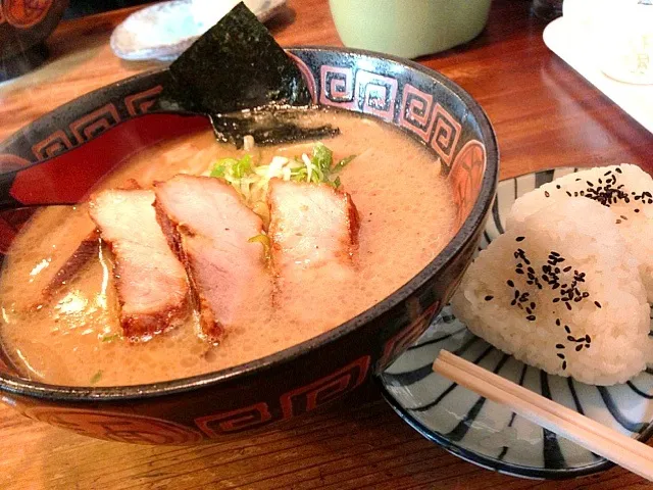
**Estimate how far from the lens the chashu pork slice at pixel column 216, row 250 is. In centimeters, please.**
35.8 centimeters.

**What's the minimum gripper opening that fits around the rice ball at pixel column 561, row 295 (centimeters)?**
7.8 centimeters.

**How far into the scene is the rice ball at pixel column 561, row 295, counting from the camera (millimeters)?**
357 millimeters.

